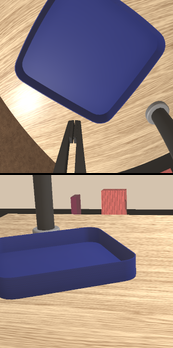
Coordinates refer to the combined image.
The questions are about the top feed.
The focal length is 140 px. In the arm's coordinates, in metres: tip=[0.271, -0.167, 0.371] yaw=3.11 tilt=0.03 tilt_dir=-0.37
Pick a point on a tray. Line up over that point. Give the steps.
Tray: at (89, 55)
Spot straight below the gripper: (86, 56)
Offset right in the image ≈ 0.008 m
Offset up in the image ≈ 0.004 m
Image right, in the arm's axes = (cos(yaw), sin(yaw)) = (cos(3.11), sin(3.11)) = (-1.000, 0.032)
Image up, in the arm's axes = (-sin(yaw), cos(yaw)) = (-0.032, -1.000)
Move = offset right × image right + offset up × image up = 0.008 × (-1.000, 0.032) + 0.004 × (-0.032, -1.000) = (-0.008, -0.004) m
Goal = tip + move = (0.271, -0.167) + (-0.008, -0.004) = (0.263, -0.171) m
Length of the move = √((-0.008)² + (-0.004)²) = 0.009 m
Lined up before the move (within 0.02 m)? 0.009 < 0.02, so yes
